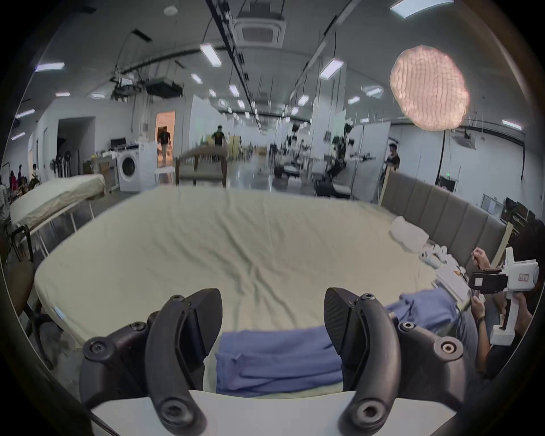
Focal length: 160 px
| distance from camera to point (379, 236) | 72.5 cm |
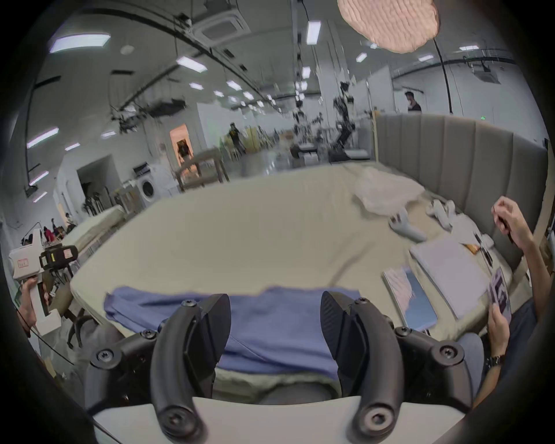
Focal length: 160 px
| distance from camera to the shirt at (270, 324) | 25.1 cm |
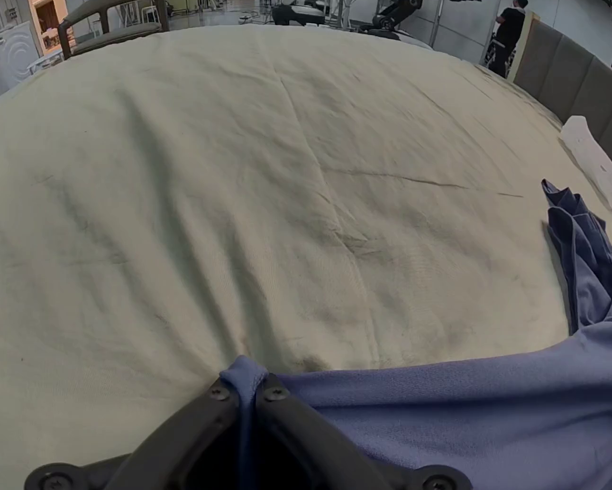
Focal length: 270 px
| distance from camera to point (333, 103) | 25.3 cm |
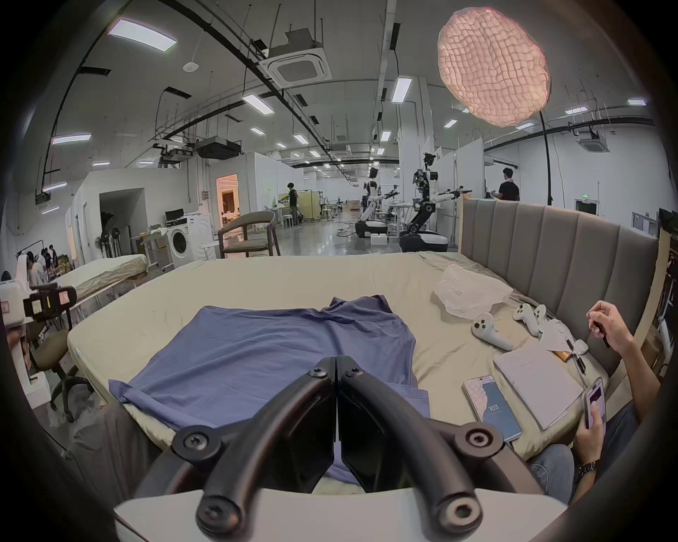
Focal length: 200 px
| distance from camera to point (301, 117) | 537.0 cm |
